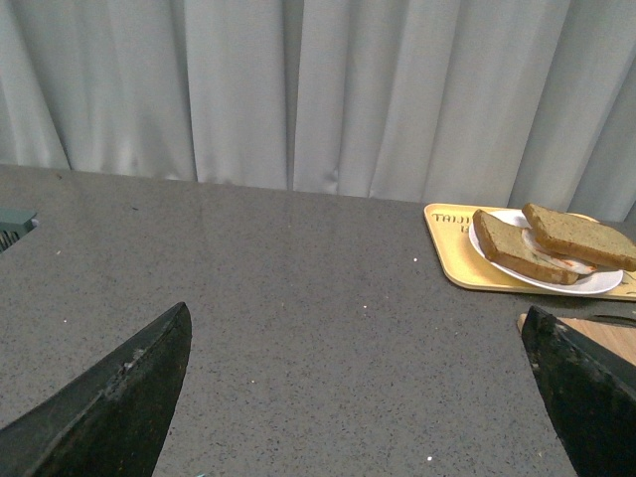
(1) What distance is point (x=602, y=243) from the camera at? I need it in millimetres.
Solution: Roughly 532 millimetres.
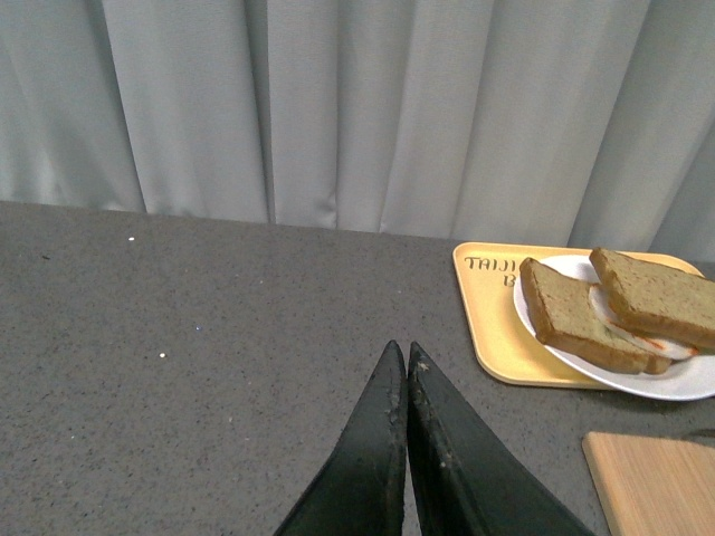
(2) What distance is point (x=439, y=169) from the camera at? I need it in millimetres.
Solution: Roughly 533 millimetres.
